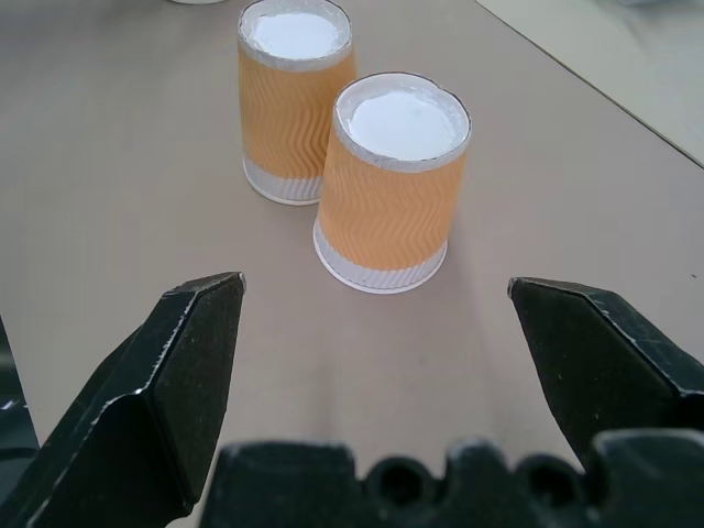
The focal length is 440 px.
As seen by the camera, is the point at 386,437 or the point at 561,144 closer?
the point at 386,437

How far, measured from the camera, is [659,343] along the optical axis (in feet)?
0.212

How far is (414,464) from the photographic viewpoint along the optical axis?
0.060 metres

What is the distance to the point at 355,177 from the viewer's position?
18.0cm

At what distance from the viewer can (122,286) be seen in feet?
0.707

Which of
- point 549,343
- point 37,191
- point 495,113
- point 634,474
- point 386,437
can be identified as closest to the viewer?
point 634,474

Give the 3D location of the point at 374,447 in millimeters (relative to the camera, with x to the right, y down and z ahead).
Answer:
(12, 78, 182)

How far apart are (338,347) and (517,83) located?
24.6cm

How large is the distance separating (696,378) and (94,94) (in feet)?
1.111

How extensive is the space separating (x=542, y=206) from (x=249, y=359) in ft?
0.622

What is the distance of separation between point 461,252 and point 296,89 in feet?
0.394

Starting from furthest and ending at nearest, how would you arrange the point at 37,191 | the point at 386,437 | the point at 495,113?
the point at 495,113
the point at 37,191
the point at 386,437

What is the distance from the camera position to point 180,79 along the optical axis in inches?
11.74

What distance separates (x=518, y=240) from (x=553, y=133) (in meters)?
0.100

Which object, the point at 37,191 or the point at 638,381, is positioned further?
the point at 37,191

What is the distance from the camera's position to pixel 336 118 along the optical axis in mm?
175

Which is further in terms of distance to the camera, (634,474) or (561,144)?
(561,144)

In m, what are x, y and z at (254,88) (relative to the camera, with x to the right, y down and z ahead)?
(-0.044, -0.084, 0.208)

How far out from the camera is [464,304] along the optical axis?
8.71 inches

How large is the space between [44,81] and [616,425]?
0.362 metres

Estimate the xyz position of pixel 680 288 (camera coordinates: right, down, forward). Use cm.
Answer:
(18.3, 1.4, 23.3)

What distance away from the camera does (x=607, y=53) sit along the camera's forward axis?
0.346 meters

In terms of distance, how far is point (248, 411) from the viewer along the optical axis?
187 millimetres
